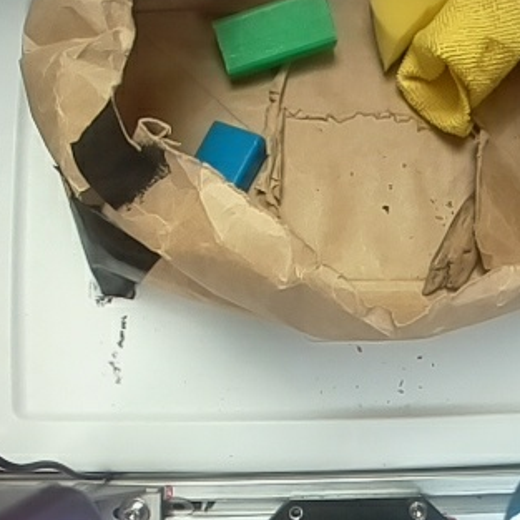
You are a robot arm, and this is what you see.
Q1. Which side of the image, left or right, is farther from the bag at pixel x=364, y=196?
A1. left

Q2. Sorting detections by x ascending, would the bag at pixel x=364, y=196 come before or after an object sitting exactly at the image centre?
A2. after

